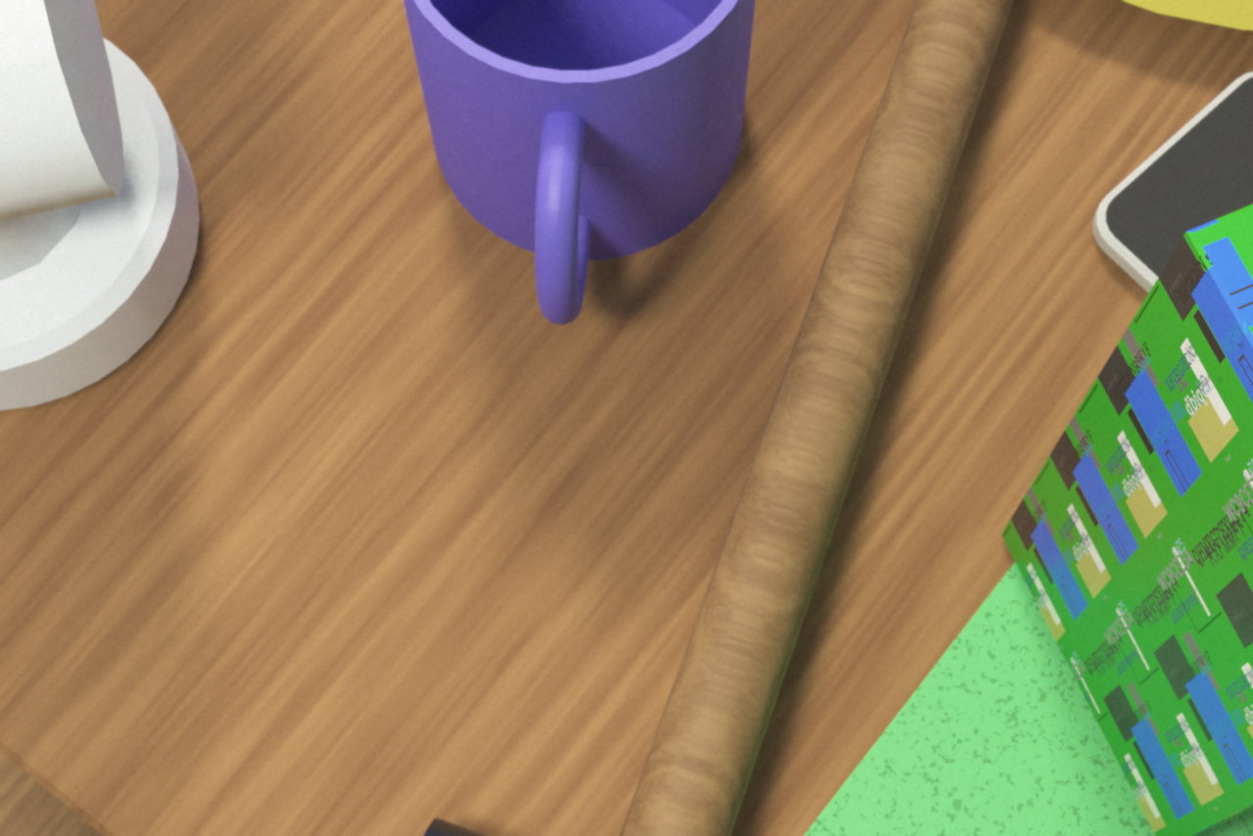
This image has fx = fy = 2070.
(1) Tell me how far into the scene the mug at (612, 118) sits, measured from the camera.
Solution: Approximately 48.2 cm.
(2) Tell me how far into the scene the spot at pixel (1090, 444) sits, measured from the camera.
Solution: Approximately 44.0 cm.
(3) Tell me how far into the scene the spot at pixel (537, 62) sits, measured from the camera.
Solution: Approximately 57.4 cm.
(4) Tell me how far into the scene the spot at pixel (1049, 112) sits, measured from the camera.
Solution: Approximately 57.2 cm.
